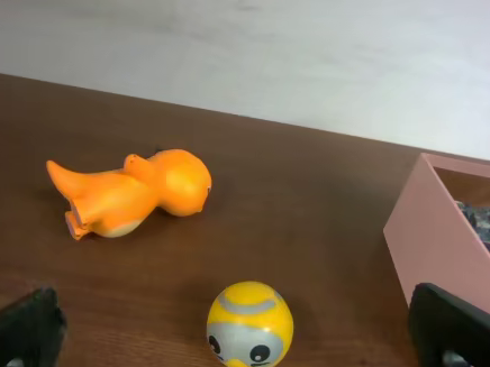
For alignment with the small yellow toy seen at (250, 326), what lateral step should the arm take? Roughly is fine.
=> 7 mm right
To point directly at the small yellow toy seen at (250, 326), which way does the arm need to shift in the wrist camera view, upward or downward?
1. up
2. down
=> 2. down
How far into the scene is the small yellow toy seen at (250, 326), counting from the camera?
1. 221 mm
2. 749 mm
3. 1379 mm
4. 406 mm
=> 1. 221 mm
